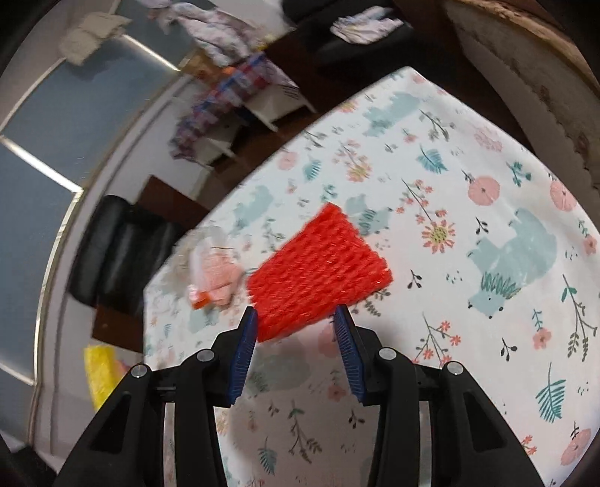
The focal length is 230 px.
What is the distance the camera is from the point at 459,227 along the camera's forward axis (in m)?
0.106

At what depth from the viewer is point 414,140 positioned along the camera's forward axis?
0.477 feet

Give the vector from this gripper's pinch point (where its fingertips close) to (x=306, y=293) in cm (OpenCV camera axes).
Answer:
(0.4, -1.4, 0.2)

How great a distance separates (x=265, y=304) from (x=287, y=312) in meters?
0.020

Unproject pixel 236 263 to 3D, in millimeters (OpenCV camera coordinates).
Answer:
(-54, 8, 199)

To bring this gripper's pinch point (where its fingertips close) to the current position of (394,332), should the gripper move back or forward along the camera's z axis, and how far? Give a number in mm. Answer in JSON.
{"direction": "back", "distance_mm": 19}

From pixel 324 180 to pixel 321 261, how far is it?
0.285 feet

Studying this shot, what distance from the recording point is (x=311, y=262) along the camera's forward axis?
142 millimetres

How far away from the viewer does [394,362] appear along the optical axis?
7.1cm

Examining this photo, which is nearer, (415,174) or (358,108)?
(415,174)

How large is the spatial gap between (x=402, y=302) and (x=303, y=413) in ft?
0.299

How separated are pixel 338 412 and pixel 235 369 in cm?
7.3

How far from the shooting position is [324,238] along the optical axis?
0.143 m

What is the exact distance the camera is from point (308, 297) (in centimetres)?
13.0

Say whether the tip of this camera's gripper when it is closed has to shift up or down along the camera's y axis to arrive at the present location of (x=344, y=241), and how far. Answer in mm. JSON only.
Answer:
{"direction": "up", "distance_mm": 44}

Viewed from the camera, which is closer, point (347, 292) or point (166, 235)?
point (347, 292)

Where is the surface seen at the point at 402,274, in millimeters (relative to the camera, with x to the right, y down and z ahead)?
(59, 11, 121)

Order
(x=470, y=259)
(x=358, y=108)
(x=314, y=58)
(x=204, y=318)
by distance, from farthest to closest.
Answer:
(x=314, y=58) → (x=204, y=318) → (x=358, y=108) → (x=470, y=259)

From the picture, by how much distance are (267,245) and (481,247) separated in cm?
16.5

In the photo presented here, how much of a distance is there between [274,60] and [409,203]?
1.242 m

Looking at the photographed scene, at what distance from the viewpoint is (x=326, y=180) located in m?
0.189

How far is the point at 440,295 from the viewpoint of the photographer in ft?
0.335

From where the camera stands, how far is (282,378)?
140mm

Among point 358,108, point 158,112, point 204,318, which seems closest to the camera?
point 358,108

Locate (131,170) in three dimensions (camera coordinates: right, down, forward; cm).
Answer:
(-135.5, -68.7, 143.5)

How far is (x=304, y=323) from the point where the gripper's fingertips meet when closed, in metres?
0.008
